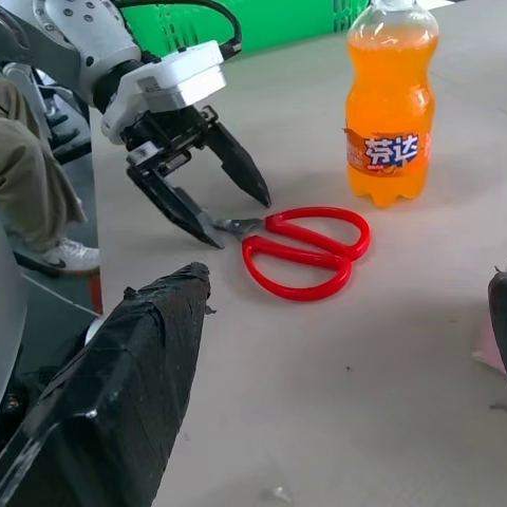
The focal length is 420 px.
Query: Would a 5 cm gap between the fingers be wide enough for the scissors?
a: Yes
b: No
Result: b: No
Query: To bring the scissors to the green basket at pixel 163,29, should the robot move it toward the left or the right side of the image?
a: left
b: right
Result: a: left
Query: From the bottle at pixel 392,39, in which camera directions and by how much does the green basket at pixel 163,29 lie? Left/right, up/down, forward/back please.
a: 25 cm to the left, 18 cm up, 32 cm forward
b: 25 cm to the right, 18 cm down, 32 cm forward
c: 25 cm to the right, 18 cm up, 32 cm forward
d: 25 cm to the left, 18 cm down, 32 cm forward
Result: a: 25 cm to the left, 18 cm up, 32 cm forward
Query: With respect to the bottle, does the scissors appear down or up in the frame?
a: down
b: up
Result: a: down
